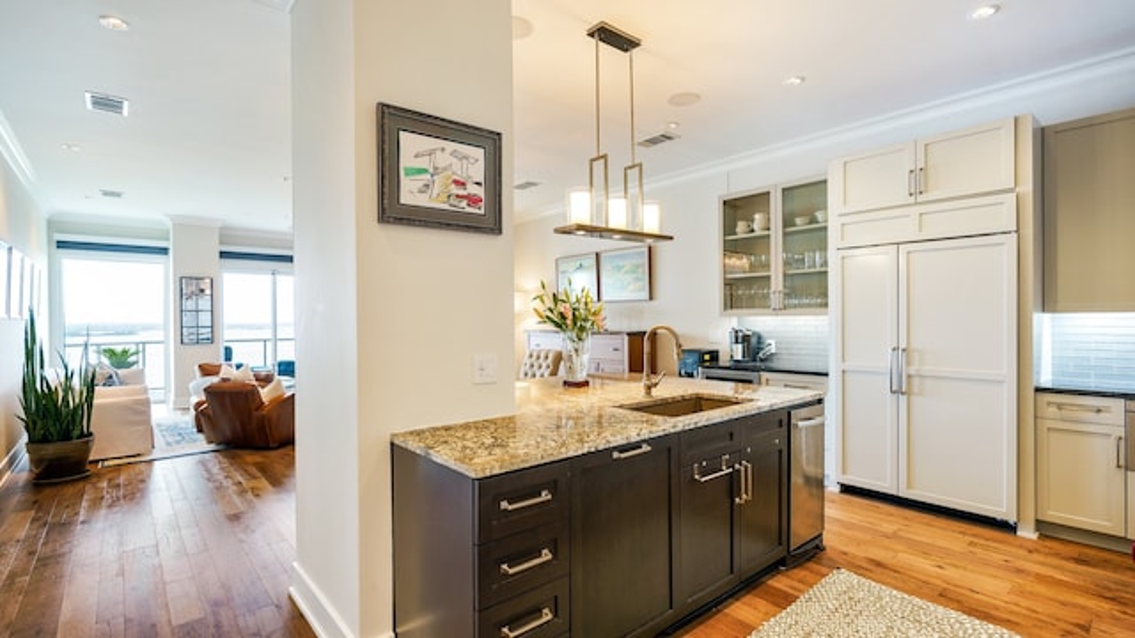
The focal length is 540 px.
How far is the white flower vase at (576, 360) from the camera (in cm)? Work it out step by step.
Endpoints: (573, 335), (573, 387)
True span ≈ 31.7 cm
Span in the image = 387 − 335 = 52 px
Depth = focal length × true span ÷ span in the image = 540 × 31.7 ÷ 52 = 329.2 cm
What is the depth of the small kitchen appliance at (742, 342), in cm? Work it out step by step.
Endpoints: (740, 328), (740, 361)
True span ≈ 31.1 cm
Span in the image = 361 − 328 = 33 px
Depth = focal length × true span ÷ span in the image = 540 × 31.1 ÷ 33 = 508.9 cm
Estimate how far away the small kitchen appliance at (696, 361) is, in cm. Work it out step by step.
Endpoints: (678, 361), (718, 361)
True span ≈ 37.9 cm
Span in the image = 718 − 678 = 40 px
Depth = focal length × true span ÷ span in the image = 540 × 37.9 ÷ 40 = 511.6 cm
